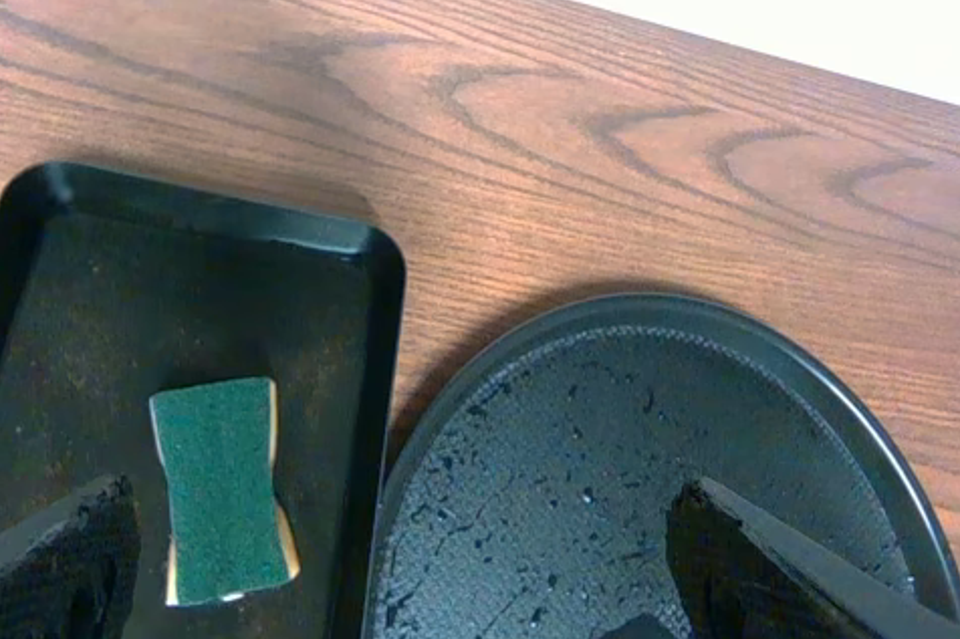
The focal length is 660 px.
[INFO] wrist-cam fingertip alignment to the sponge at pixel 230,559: Left by 7.3 cm and down by 15.8 cm
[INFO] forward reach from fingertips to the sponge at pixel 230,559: 12.6 cm
